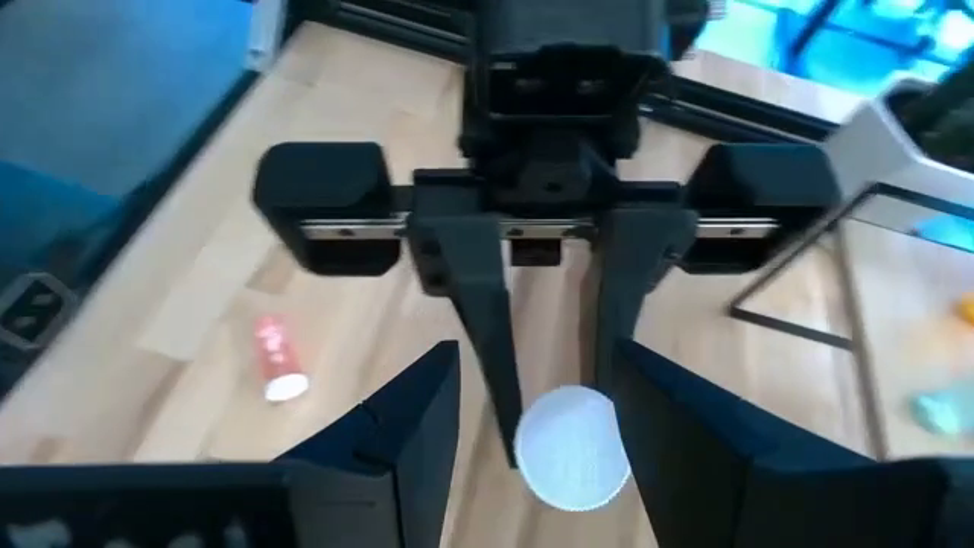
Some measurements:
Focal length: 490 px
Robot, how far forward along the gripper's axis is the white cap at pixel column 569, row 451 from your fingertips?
Roughly 0.8 centimetres.

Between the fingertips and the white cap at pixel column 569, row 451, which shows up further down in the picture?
The white cap at pixel column 569, row 451.

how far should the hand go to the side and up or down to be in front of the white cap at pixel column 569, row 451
0.8 centimetres right, then 3.2 centimetres down.

